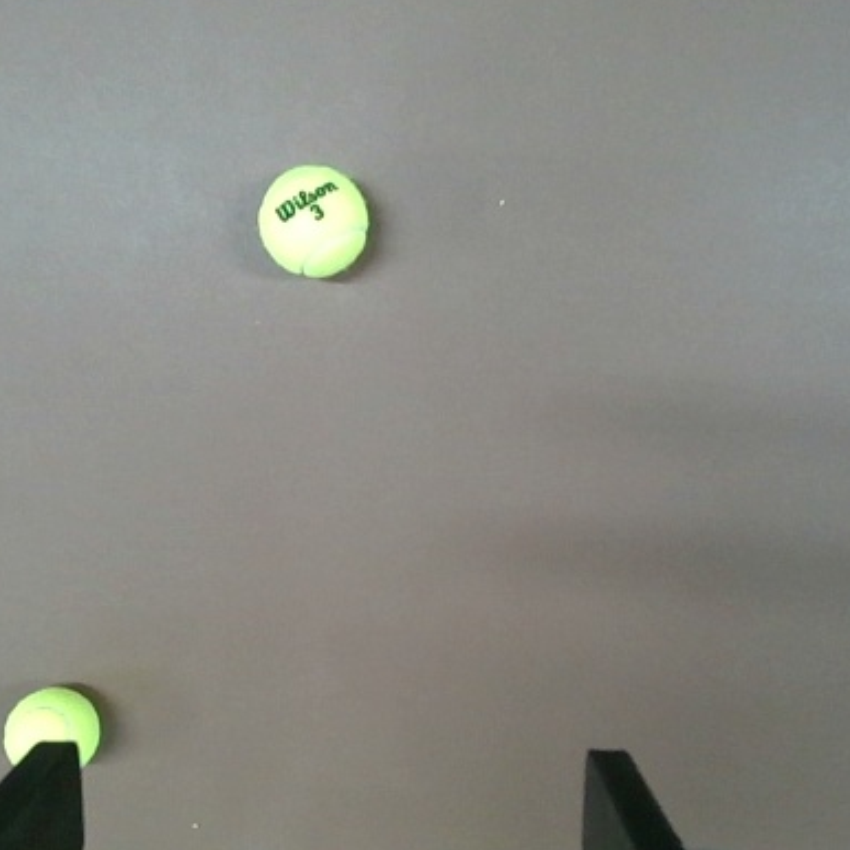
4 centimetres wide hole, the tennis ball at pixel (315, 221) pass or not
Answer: nope
